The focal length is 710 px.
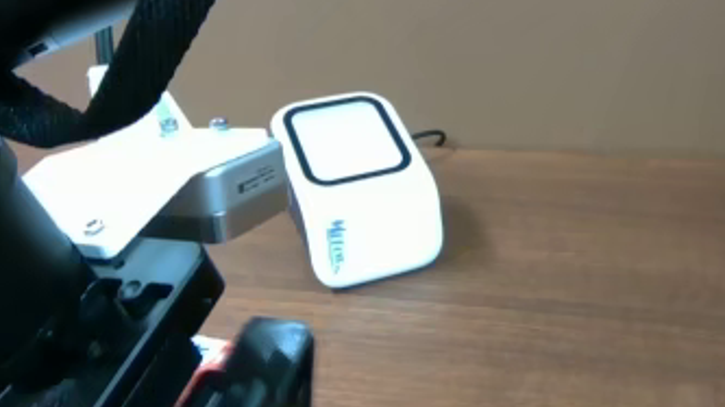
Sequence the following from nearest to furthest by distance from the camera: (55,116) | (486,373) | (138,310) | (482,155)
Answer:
(55,116), (138,310), (486,373), (482,155)

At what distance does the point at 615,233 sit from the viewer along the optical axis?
1.595ft

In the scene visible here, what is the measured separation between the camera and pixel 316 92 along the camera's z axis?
2.131ft

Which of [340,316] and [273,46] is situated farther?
[273,46]

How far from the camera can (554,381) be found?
36.5 centimetres

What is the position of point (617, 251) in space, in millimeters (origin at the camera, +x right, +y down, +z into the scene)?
(173, 32, 467)

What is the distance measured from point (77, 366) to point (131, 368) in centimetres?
1.3

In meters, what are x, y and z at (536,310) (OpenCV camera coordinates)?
(0.106, 0.064, 0.421)

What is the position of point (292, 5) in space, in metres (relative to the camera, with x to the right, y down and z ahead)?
(-0.059, -0.173, 0.613)

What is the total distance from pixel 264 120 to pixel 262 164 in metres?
0.48

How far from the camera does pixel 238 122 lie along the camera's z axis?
27.21 inches

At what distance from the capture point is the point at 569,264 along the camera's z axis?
45.9 centimetres

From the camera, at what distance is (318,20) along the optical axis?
61.4 cm

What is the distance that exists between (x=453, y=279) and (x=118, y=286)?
31.2cm

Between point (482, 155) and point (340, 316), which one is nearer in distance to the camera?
point (340, 316)

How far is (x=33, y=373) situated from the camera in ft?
0.50

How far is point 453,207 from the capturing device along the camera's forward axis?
1.768 feet

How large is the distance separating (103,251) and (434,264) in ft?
1.05

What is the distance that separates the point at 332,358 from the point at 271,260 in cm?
11.5

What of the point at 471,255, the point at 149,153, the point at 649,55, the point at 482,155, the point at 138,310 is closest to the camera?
the point at 138,310

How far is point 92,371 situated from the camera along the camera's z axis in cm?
15.1

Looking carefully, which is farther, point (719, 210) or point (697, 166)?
point (697, 166)

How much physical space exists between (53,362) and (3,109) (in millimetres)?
55
